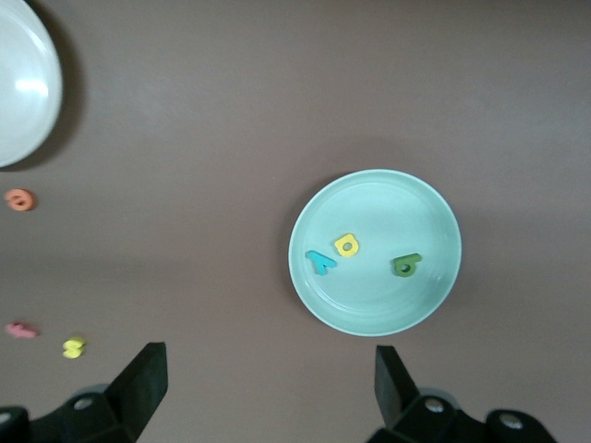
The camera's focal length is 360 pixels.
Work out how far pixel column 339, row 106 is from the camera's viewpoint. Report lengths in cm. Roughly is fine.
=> 40 cm
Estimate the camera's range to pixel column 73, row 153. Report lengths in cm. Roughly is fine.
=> 41 cm
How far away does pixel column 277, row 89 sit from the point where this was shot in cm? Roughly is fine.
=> 40 cm
